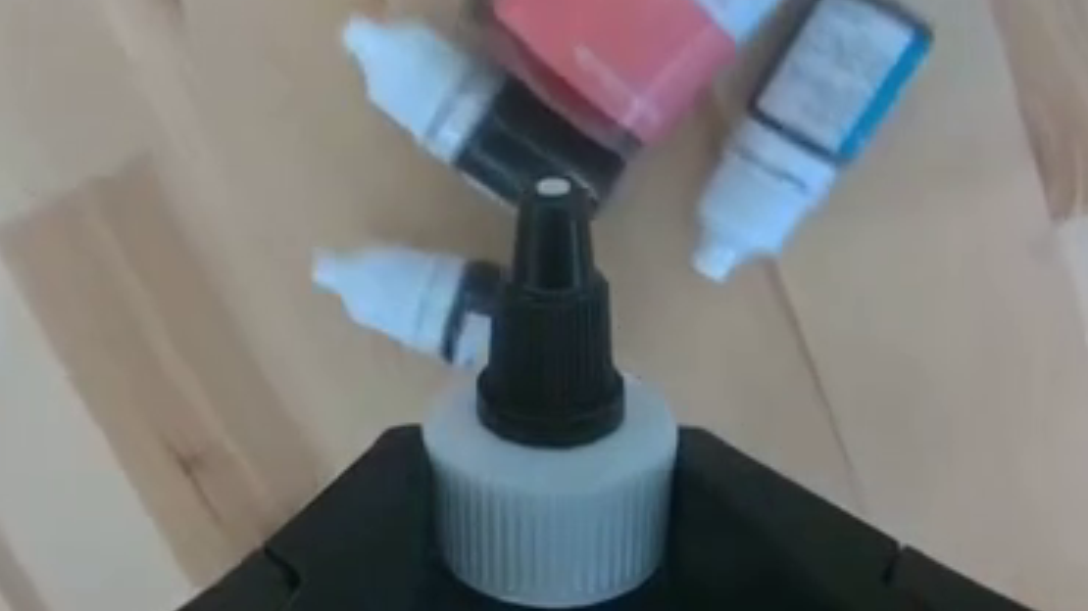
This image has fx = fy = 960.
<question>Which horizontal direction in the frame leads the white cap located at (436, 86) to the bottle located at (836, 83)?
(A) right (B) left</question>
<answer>(A)</answer>
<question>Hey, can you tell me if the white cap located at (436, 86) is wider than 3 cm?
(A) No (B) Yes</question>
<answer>(A)</answer>
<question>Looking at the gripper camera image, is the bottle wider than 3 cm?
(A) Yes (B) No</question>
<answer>(B)</answer>
